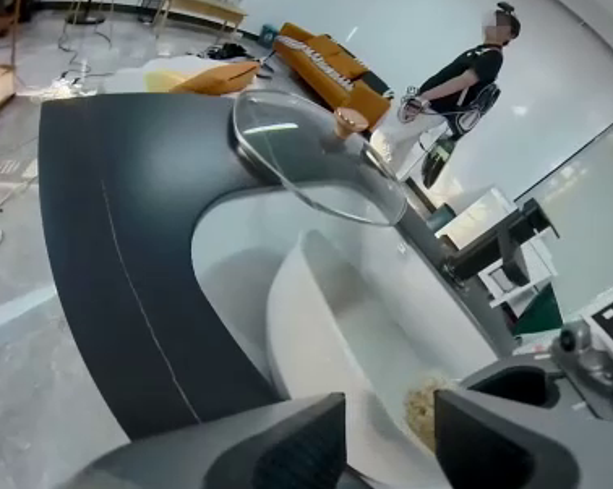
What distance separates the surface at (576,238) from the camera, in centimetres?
The depth of the surface at (576,238) is 150.7 centimetres.

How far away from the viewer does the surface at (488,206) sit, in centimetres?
The estimated depth of the surface at (488,206) from the camera is 172.6 centimetres.

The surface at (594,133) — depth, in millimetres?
The estimated depth of the surface at (594,133) from the camera is 1173 millimetres.

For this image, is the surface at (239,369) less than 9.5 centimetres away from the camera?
No

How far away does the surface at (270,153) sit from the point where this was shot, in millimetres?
In this image, the depth of the surface at (270,153) is roughly 299 millimetres.

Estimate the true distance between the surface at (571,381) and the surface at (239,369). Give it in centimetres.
The segment joining the surface at (571,381) and the surface at (239,369) has a length of 23.1 centimetres.

